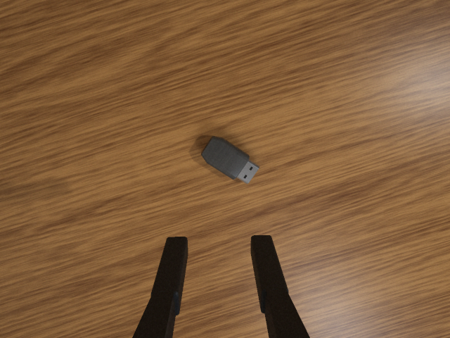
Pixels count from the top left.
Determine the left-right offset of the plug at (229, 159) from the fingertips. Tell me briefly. It comes to 0.7 centimetres right.
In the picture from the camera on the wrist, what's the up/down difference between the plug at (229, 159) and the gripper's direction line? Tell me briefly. A correction of 0.5 centimetres up.
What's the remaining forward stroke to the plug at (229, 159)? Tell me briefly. 9.3 centimetres from the fingertips.
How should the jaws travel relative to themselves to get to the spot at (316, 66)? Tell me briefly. 6.3 centimetres right, 6.2 centimetres up and 10.8 centimetres forward.
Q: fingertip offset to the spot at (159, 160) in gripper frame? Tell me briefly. 3.9 centimetres left, 0.2 centimetres up and 10.2 centimetres forward to reach the spot at (159, 160).
